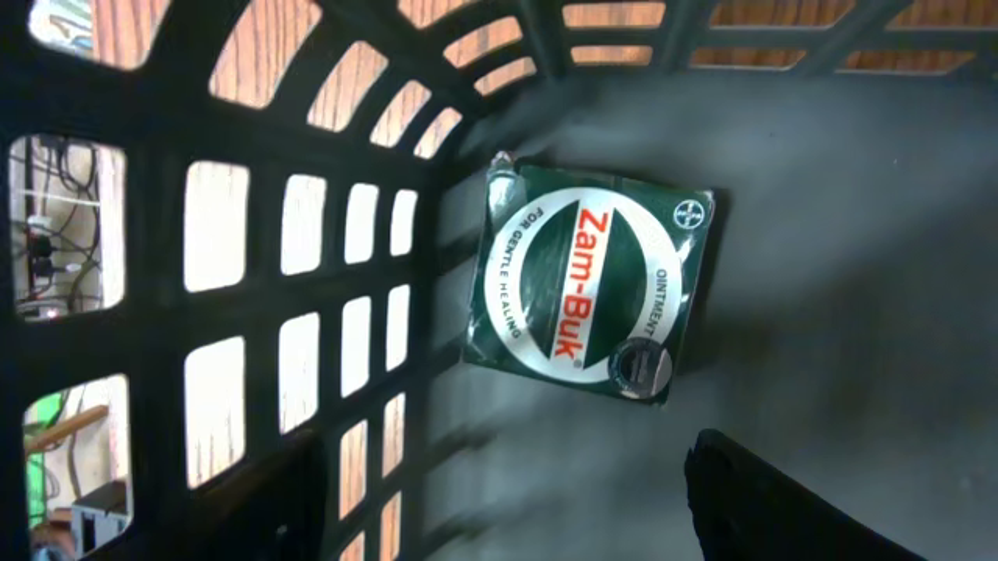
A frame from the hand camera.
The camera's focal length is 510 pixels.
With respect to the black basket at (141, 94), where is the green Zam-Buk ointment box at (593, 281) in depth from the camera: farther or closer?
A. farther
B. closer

A

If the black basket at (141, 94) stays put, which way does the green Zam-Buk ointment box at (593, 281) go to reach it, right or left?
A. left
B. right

A

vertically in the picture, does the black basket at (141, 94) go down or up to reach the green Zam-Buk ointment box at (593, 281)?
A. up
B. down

B

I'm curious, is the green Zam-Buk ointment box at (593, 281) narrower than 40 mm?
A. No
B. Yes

A

